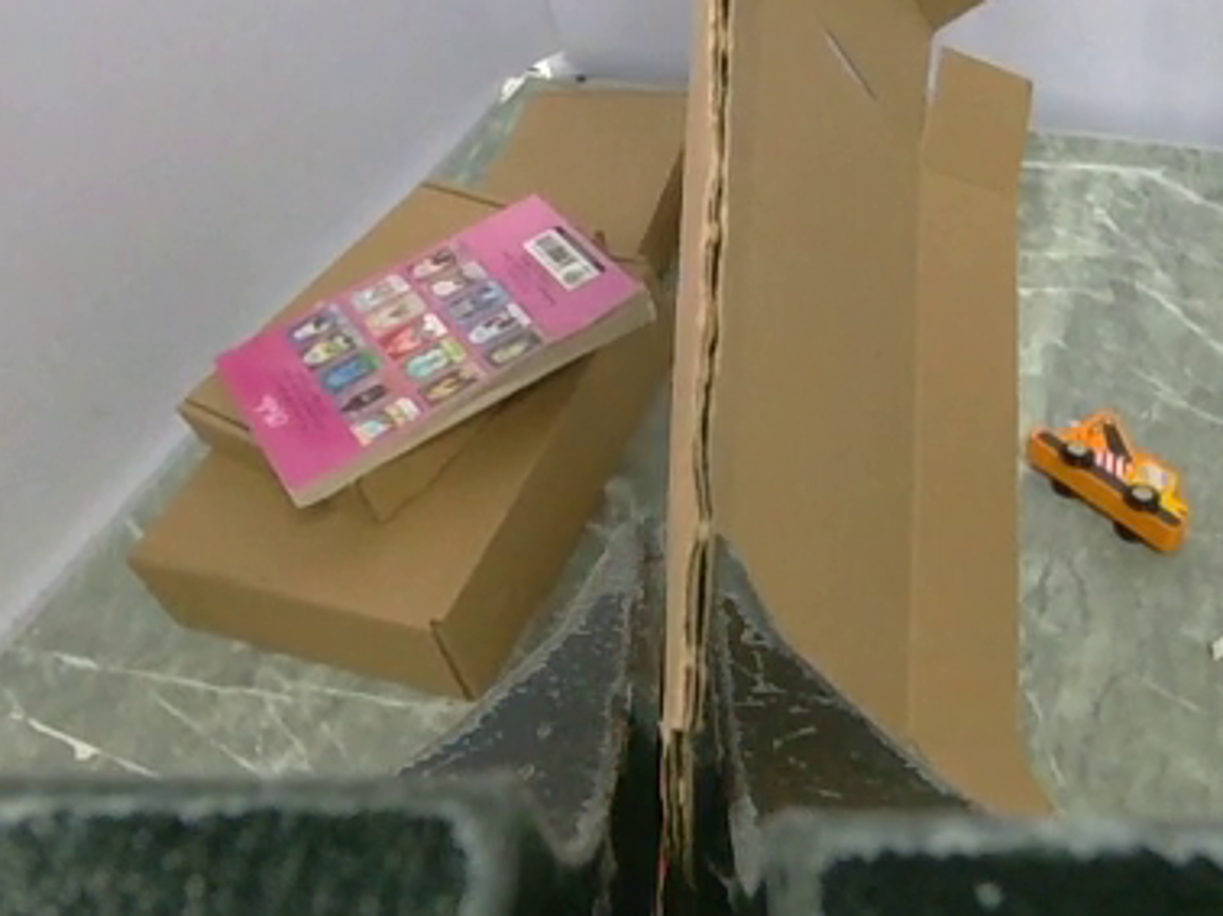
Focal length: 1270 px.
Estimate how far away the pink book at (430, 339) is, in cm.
64.0
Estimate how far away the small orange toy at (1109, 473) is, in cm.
62.7
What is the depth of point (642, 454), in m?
0.70
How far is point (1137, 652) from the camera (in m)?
0.56
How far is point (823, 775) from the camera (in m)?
0.08
